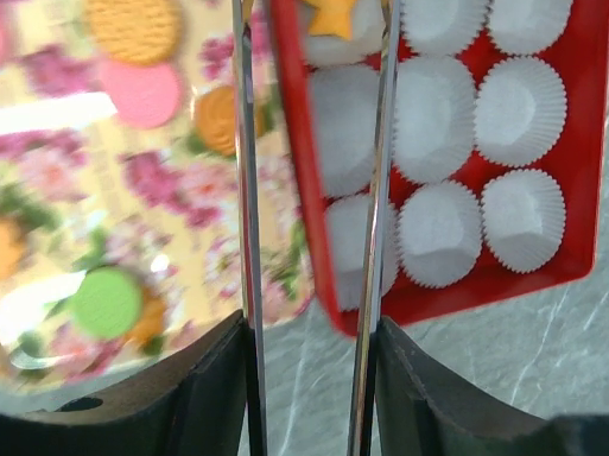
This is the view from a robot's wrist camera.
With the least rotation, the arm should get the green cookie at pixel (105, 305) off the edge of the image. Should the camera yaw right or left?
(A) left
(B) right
(B) right
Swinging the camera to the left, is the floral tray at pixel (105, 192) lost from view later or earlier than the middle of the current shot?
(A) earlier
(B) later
(B) later
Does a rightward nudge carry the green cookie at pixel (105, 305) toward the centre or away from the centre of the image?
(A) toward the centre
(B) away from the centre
(A) toward the centre
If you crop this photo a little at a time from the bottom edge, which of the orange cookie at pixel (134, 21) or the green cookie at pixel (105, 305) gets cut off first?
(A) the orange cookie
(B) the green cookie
(B) the green cookie
